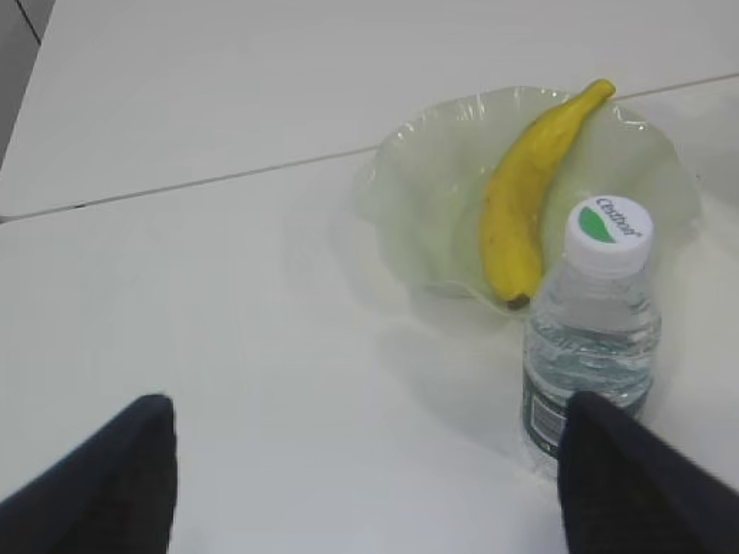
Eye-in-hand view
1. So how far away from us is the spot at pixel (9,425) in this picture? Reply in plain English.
About 466 millimetres.
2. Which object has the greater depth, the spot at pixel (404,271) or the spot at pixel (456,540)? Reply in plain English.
The spot at pixel (404,271) is further.
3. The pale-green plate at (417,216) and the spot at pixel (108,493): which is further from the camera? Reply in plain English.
The pale-green plate at (417,216), by depth.
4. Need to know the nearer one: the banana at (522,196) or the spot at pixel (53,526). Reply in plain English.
The spot at pixel (53,526).
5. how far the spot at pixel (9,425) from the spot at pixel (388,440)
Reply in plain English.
About 253 millimetres, straight-line.
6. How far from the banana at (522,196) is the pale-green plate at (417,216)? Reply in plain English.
It's about 80 millimetres.
